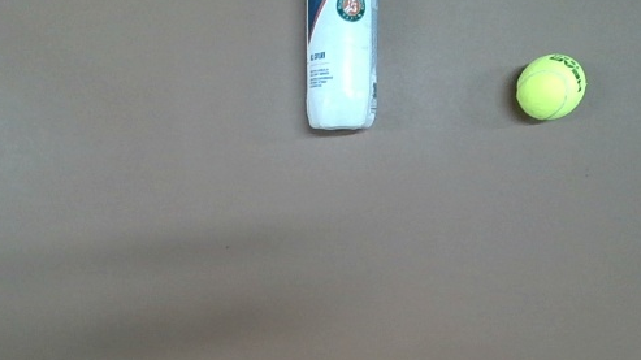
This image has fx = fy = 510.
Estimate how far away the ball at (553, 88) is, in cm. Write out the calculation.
Physical size ~ 6.5 cm
Opposite edges: (529, 64), (573, 109)
Size in the image = sqrt((573 - 529)**2 + (109 - 64)**2) = 63 px
Depth = focal length * physical size / size in the image = 510 * 6.5 / 63 = 52.6 cm
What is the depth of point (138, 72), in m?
0.57
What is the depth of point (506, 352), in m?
0.63
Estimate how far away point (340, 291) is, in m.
0.62
